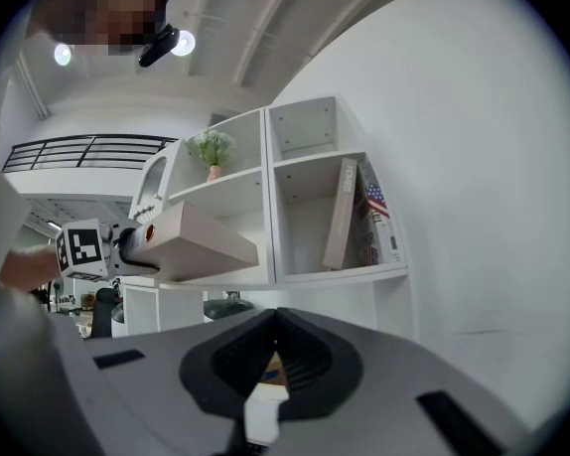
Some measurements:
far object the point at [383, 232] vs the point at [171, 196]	the point at [171, 196]
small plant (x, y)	[213, 149]
